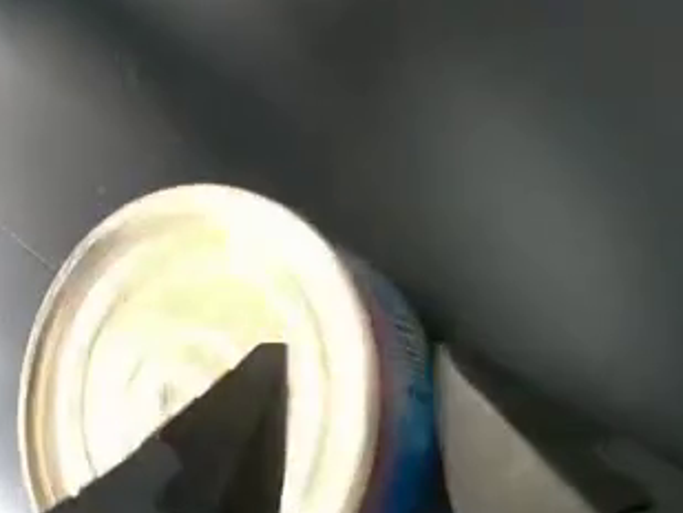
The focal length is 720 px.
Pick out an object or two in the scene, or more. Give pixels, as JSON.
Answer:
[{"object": "can lid", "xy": [186, 370]}]

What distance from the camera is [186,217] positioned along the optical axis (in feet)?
0.47

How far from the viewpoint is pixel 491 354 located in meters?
0.16

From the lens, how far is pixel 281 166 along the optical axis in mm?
193

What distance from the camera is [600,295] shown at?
0.15m

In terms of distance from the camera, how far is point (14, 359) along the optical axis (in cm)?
22.6

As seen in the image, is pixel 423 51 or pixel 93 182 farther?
pixel 93 182

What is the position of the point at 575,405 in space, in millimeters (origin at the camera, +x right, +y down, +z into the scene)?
(47, 30, 148)

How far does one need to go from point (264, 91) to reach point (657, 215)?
4.24 inches

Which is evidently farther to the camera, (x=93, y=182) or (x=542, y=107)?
(x=93, y=182)

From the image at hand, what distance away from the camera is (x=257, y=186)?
0.640 ft

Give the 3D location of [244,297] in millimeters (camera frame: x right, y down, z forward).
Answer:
(-19, 8, 137)

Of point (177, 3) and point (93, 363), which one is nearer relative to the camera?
point (93, 363)

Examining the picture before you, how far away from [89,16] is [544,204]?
0.562 feet

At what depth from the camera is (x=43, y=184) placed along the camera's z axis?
236mm

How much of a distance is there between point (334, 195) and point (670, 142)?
7.7cm

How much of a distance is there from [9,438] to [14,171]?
0.299 ft

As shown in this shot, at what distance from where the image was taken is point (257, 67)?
20.3 centimetres
